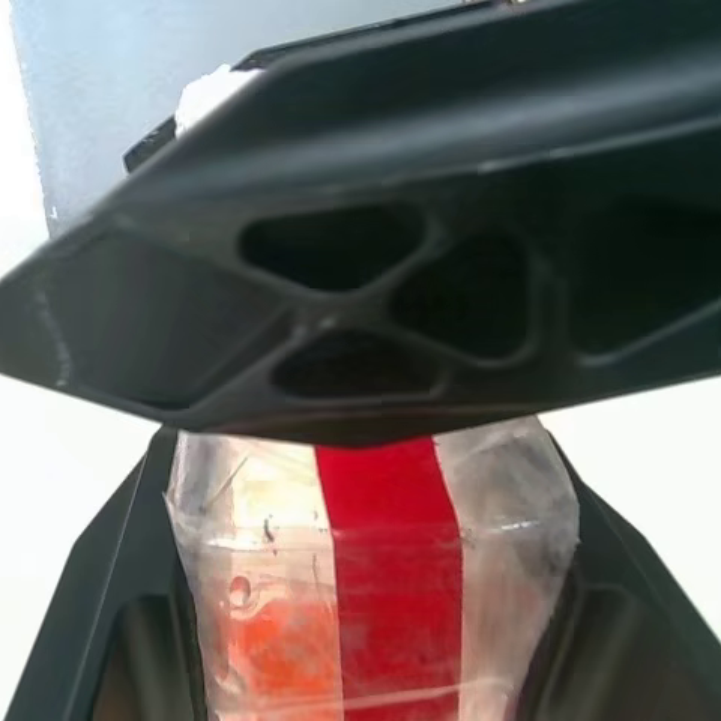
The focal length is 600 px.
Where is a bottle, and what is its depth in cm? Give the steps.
Position in the image: (374, 586)
Opposite edges: (190, 584), (568, 567)
Size in pixels = sqrt((568 - 190)**2 + (584 - 567)**2) = 378 px
Actual size ~ 3.9 cm
Depth = focal length * actual size / size in pixels = 600 * 3.9 / 378 = 6.2 cm
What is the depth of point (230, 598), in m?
0.063
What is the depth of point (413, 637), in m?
0.063
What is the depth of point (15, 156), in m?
0.726
